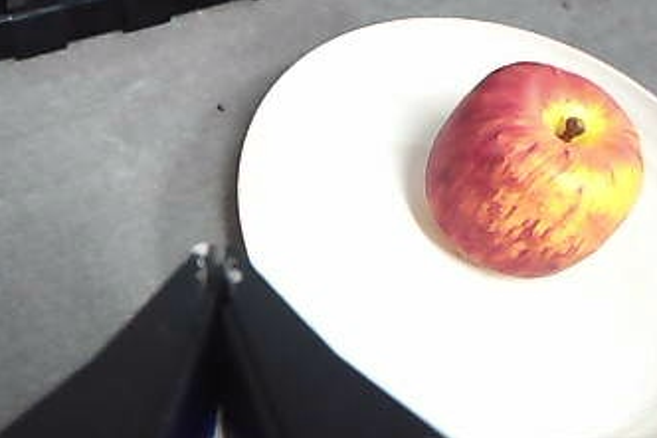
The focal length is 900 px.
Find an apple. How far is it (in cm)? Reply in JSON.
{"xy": [533, 167], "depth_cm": 30.7}
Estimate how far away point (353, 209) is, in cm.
35.6
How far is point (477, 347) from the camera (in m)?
0.323
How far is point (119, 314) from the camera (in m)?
0.326
